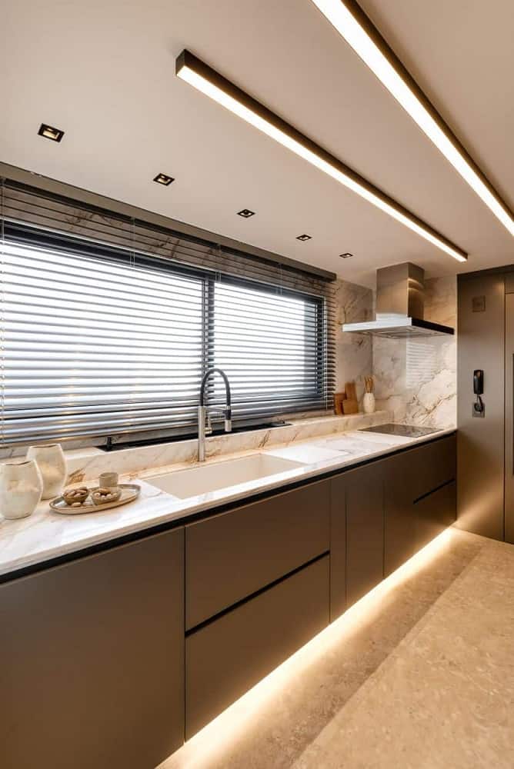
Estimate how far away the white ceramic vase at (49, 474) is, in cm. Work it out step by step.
Endpoints: (40, 445), (59, 496)
True size ~ 20.2 cm
Apparent size = sqrt((59 - 40)**2 + (496 - 445)**2) = 54 px
Focal length ~ 400 px
Distance = focal length * true size / apparent size = 400 * 20.2 / 54 = 149.6 cm
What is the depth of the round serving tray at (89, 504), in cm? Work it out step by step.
Endpoints: (49, 506), (140, 493)
True size ~ 31.8 cm
Apparent size = sqrt((140 - 49)**2 + (506 - 493)**2) = 92 px
Distance = focal length * true size / apparent size = 400 * 31.8 / 92 = 138.3 cm
